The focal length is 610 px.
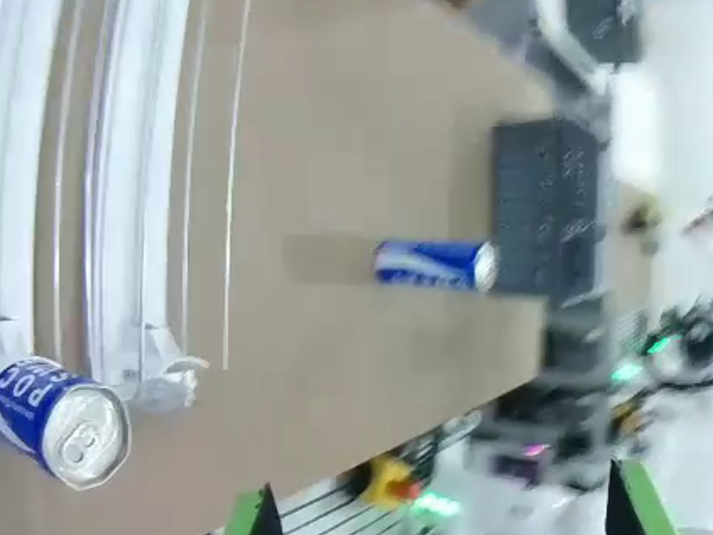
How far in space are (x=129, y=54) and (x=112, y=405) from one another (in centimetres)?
27.7

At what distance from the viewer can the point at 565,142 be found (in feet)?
3.005

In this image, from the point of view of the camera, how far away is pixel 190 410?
1.636 feet

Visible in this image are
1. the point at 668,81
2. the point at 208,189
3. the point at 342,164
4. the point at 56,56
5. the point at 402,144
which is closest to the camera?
the point at 56,56

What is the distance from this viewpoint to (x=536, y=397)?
2904 mm

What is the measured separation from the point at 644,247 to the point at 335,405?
9.183 ft

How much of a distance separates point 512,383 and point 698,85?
3706 mm

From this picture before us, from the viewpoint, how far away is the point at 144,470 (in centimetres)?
45.8

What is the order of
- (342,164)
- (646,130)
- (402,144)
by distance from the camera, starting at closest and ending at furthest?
(342,164) → (402,144) → (646,130)

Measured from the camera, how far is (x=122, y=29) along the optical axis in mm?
421

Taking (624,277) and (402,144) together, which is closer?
(402,144)

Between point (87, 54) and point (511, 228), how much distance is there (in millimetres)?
673

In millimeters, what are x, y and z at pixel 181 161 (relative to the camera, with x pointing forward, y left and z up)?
(483, 143, 88)

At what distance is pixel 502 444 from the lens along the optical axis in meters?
3.002

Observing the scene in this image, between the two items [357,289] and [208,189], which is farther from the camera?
[357,289]

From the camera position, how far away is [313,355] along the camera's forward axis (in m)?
0.629

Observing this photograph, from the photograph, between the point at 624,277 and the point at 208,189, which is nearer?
the point at 208,189

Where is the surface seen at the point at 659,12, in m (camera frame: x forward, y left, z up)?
(3.875, -2.173, 1.948)

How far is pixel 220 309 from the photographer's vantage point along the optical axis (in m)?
0.525

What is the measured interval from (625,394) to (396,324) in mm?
2246

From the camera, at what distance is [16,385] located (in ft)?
0.916

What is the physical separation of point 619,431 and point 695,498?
0.505 meters

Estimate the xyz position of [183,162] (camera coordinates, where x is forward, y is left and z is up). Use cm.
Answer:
(48.5, 14.3, 8.7)
